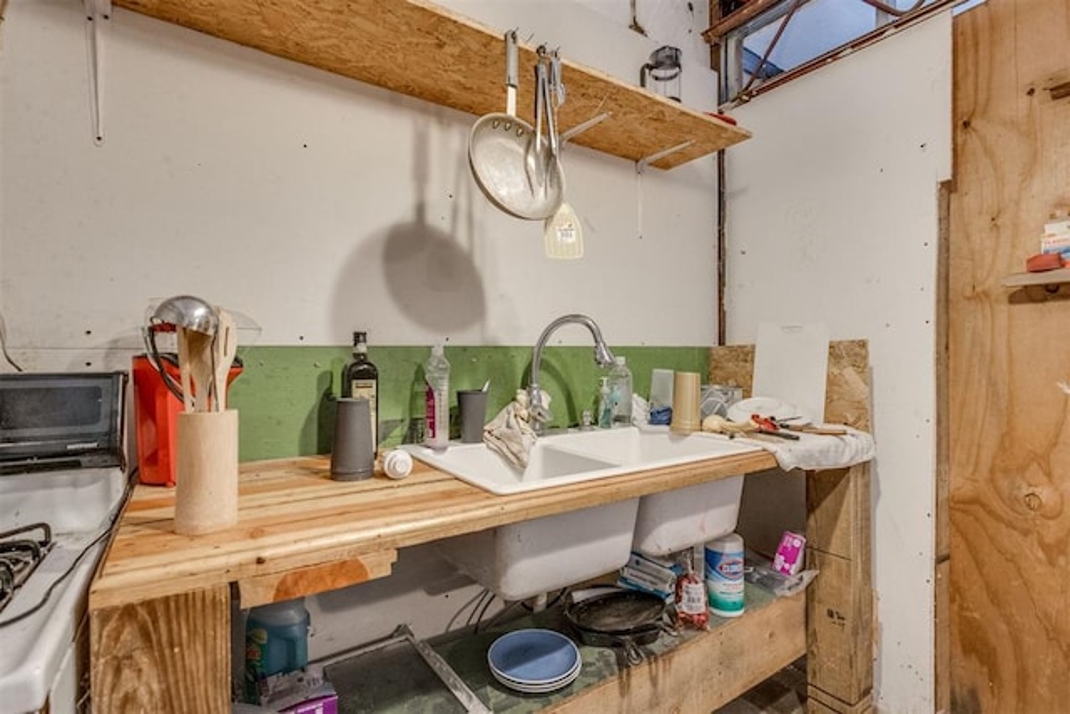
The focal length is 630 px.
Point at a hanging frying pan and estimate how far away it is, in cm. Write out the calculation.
Position in the image: (512, 156)
Edges: (505, 34), (524, 218)
Size in the image = √((524 − 505)² + (218 − 34)²) = 185 px
True size ≈ 36.2 cm
Distance = focal length × true size ÷ size in the image = 630 × 36.2 ÷ 185 = 123.3 cm
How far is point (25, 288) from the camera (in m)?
1.006
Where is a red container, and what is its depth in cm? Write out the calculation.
Position in the image: (157, 418)
Edges: (151, 484), (166, 355)
Size in the image = √((166 − 151)² + (484 − 355)²) = 130 px
True size ≈ 20.3 cm
Distance = focal length × true size ÷ size in the image = 630 × 20.3 ÷ 130 = 98.4 cm
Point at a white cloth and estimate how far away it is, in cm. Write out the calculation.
Position in the image: (820, 448)
Edges: (738, 440), (875, 448)
Size in the image = √((875 − 738)² + (448 − 440)²) = 137 px
True size ≈ 29.1 cm
Distance = focal length × true size ÷ size in the image = 630 × 29.1 ÷ 137 = 133.8 cm
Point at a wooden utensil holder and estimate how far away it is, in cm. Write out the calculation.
Position in the image: (206, 472)
Edges: (203, 532), (209, 412)
Size in the image = √((209 − 203)² + (532 − 412)²) = 120 px
True size ≈ 14.8 cm
Distance = focal length × true size ÷ size in the image = 630 × 14.8 ÷ 120 = 77.7 cm
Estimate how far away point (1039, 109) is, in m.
1.334
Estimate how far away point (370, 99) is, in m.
1.308
